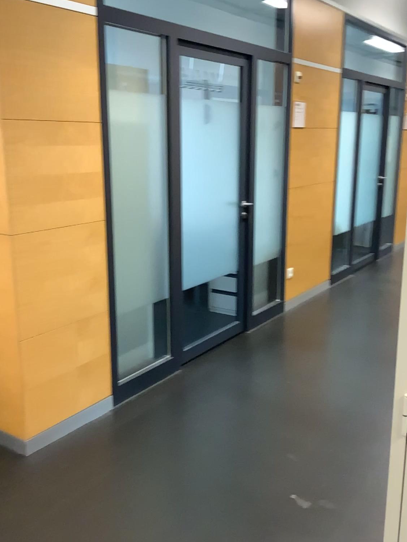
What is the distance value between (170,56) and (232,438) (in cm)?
218

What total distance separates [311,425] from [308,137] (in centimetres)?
264

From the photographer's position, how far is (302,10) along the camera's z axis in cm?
482

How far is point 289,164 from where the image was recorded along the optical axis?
15.7 ft

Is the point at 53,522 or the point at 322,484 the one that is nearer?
the point at 53,522

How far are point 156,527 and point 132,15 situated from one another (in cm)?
255

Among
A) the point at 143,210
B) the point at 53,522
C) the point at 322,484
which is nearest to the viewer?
the point at 53,522

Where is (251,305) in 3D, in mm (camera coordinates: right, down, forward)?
(377, 272, 4533)

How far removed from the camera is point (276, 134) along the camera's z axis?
449cm

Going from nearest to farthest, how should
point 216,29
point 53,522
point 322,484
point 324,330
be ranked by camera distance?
point 53,522
point 322,484
point 216,29
point 324,330

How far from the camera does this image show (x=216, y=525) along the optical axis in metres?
2.28

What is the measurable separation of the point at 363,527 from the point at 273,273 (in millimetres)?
2653

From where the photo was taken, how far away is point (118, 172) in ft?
10.9

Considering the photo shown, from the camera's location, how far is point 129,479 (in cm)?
259

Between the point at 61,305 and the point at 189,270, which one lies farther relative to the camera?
the point at 189,270

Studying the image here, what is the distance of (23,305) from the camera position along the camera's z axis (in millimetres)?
2723

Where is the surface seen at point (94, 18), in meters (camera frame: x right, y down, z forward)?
(-0.53, -1.22, 2.78)

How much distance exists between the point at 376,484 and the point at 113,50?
8.52ft

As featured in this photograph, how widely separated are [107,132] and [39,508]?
6.22 ft

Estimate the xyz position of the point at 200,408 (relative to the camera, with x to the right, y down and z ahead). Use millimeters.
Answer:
(-19, 777, 3272)

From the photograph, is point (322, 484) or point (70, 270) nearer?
point (322, 484)

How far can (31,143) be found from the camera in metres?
2.62

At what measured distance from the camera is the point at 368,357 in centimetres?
398
